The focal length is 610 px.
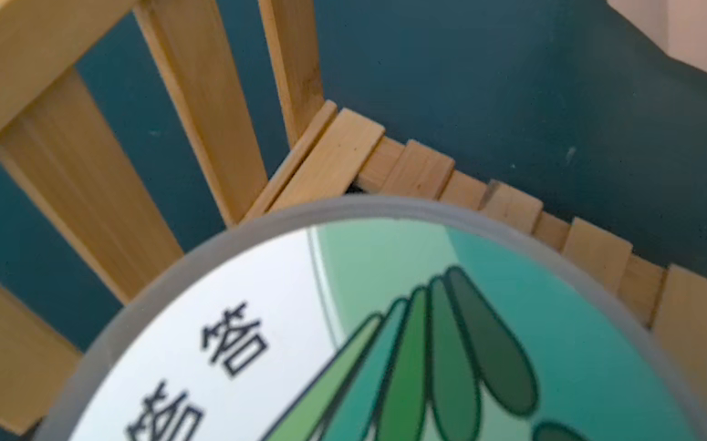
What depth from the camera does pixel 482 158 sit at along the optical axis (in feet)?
0.83

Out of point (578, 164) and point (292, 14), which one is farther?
point (578, 164)

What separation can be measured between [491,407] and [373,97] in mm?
206

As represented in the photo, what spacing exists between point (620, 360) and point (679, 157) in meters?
0.20

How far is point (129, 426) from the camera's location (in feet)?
0.25

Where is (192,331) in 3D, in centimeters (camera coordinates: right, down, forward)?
(-2.1, 1.3, 8.3)

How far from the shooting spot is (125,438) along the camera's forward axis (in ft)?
0.25

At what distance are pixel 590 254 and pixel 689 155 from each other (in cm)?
7.7

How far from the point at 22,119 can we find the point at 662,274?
0.20 m

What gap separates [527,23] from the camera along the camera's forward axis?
0.29 meters

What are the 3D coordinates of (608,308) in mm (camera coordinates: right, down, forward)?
(34, 10, 84)

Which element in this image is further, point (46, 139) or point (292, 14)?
point (292, 14)

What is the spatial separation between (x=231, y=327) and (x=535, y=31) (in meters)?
0.25

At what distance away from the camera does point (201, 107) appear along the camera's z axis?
154 millimetres

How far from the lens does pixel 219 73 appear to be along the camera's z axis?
15.4 cm

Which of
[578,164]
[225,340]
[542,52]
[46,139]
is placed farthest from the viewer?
[542,52]

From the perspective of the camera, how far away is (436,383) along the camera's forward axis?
79 millimetres

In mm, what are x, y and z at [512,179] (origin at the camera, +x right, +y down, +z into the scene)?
(63, -17, 247)

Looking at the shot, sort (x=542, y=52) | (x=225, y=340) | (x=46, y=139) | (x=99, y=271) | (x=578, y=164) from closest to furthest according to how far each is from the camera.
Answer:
(x=225, y=340)
(x=46, y=139)
(x=99, y=271)
(x=578, y=164)
(x=542, y=52)

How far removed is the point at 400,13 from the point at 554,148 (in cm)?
9.9

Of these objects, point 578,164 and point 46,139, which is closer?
point 46,139

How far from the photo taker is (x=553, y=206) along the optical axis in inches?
9.49

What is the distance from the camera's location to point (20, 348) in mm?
138
